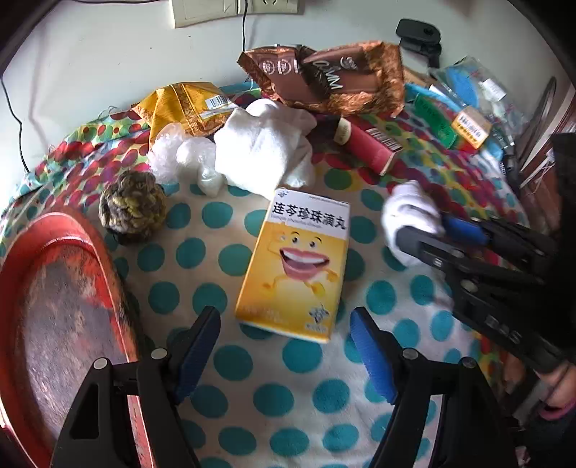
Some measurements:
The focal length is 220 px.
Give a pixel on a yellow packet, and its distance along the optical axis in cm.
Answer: <184, 104>, 18.7 centimetres
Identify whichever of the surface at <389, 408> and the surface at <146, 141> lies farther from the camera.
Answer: surface at <146, 141>
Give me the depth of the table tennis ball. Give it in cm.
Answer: Not in frame.
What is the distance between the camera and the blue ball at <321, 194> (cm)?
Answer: Not in view.
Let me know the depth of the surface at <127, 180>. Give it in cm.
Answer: 11.8
